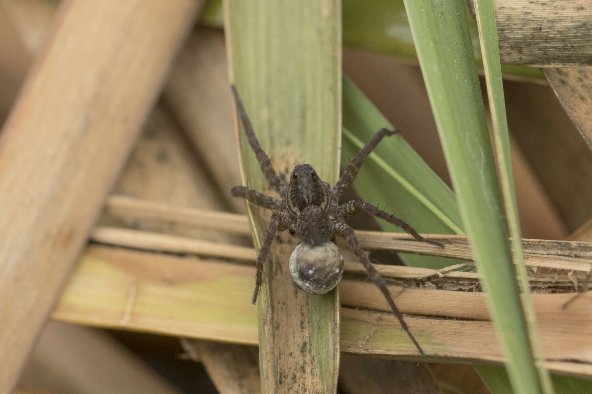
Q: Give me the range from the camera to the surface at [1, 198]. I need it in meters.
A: 0.036 m, roughly.
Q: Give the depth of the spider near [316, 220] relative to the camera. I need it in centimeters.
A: Estimated at 3.4 cm.
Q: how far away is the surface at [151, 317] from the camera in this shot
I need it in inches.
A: It's 1.4 in away.
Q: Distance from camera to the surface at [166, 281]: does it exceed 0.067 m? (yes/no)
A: No.
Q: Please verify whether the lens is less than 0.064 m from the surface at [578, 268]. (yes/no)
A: Yes.
